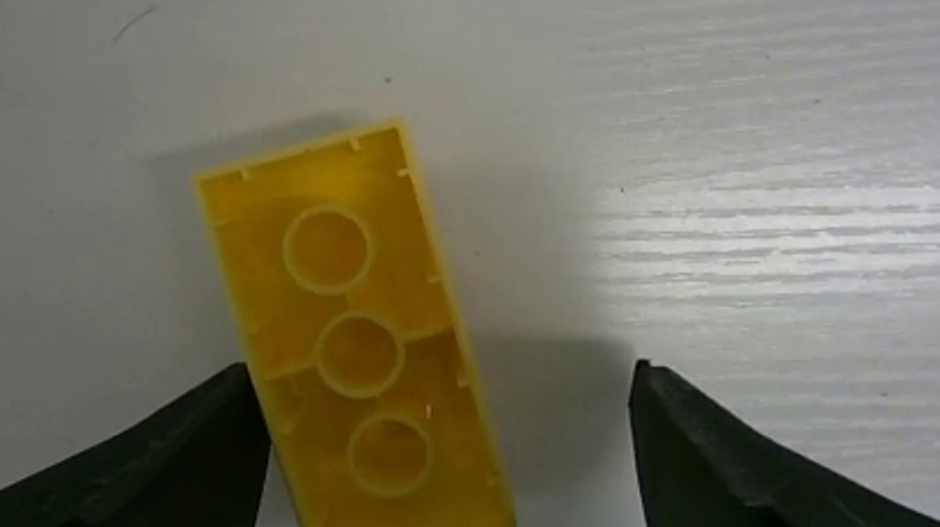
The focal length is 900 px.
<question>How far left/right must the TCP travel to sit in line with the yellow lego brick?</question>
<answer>left by 1.4 centimeters</answer>
